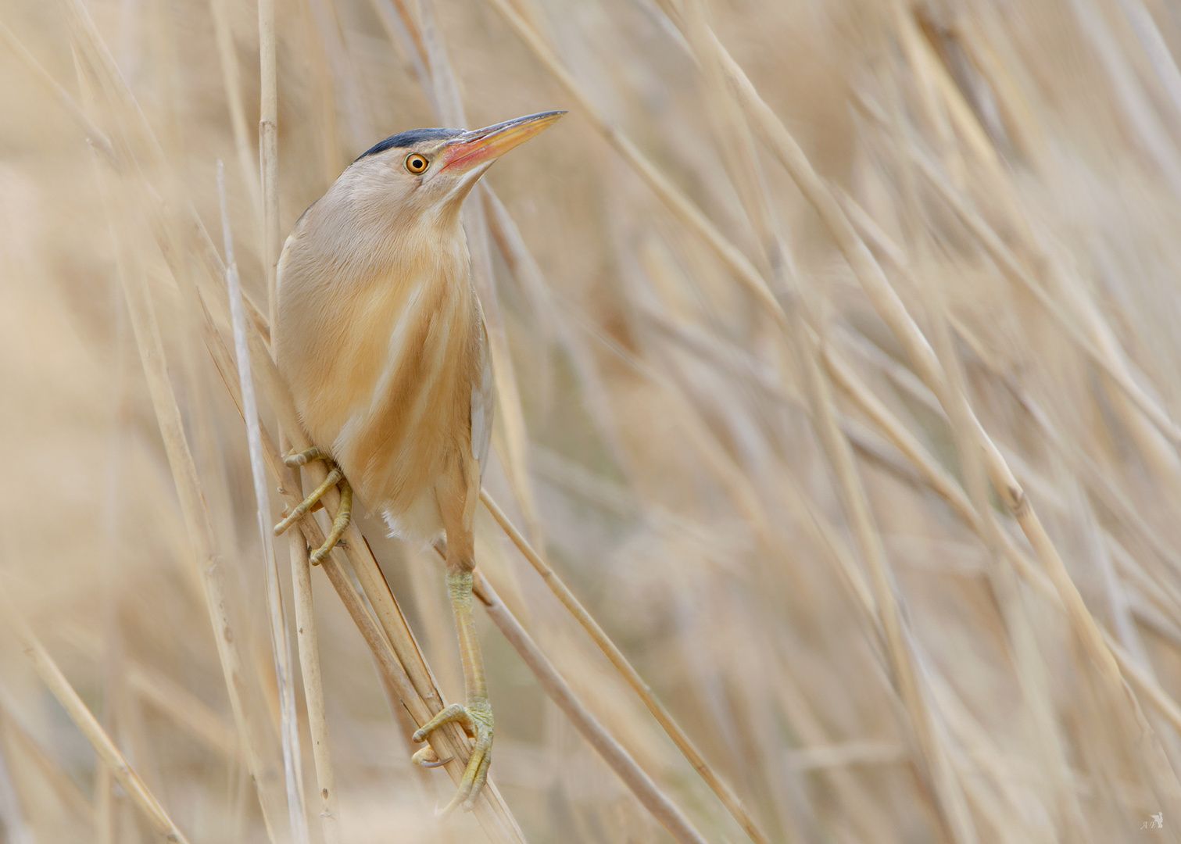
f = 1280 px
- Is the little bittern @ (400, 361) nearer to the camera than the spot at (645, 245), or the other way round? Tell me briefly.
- The little bittern @ (400, 361), it seems.
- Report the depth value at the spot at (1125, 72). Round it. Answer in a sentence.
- I'd estimate 52 cm.
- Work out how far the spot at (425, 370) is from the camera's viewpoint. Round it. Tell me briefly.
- 48 cm from the camera.
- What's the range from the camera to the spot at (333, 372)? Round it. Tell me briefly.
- Roughly 47 cm from the viewpoint.
